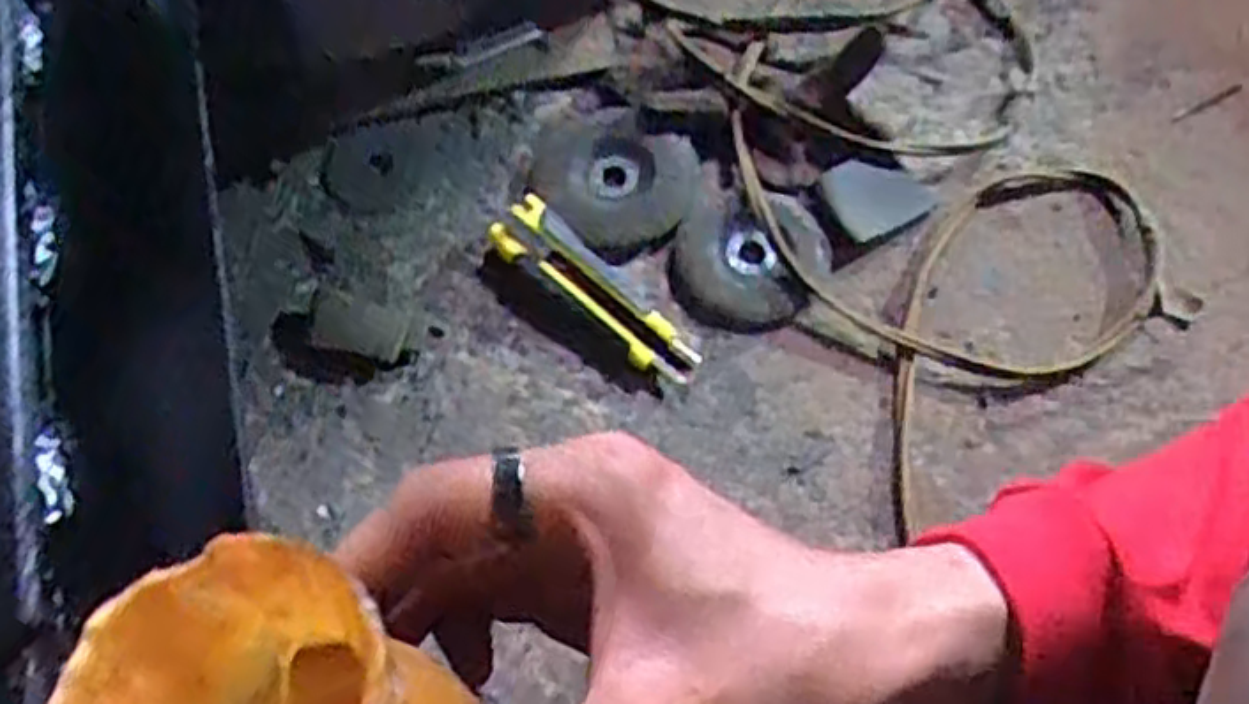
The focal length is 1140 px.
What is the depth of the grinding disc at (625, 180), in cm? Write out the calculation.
Edges: (528, 176), (700, 176)
Actual span across the view ≈ 9.8 cm
Apparent span = 700 - 528 = 172 px
Distance = focal length × actual span / apparent span = 1140 × 9.8 / 172 = 65.0 cm
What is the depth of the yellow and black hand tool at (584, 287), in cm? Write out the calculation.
Edges: (506, 212), (685, 384)
Actual span across the view ≈ 13.6 cm
Apparent span = √((685 - 506)² + (384 - 212)²) = 248 px
Distance = focal length × actual span / apparent span = 1140 × 13.6 / 248 = 62.5 cm
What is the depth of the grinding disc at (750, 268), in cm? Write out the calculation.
Edges: (669, 261), (831, 261)
Actual span across the view ≈ 9.0 cm
Apparent span = 831 - 669 = 162 px
Distance = focal length × actual span / apparent span = 1140 × 9.0 / 162 = 63.3 cm
